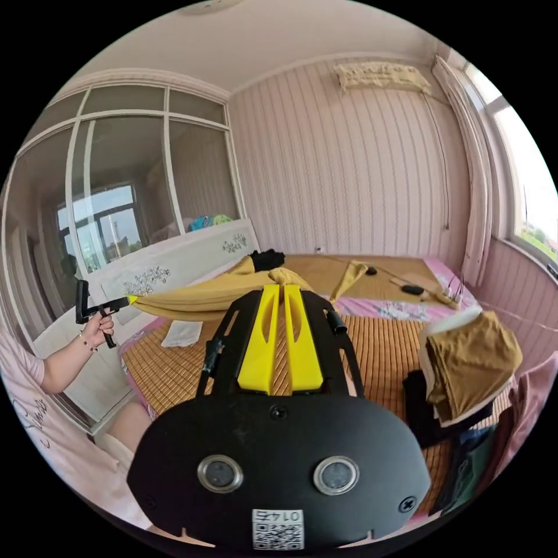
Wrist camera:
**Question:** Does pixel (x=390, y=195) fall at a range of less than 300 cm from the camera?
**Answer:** yes

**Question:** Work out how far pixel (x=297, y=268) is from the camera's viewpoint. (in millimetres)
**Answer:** 1446 mm

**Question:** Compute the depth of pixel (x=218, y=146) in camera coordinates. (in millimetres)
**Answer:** 1520 mm

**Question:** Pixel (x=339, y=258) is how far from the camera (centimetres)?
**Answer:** 150.0 cm

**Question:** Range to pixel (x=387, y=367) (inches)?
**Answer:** 18.1 in

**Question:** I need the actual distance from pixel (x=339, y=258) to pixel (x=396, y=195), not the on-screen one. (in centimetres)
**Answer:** 82.6 cm

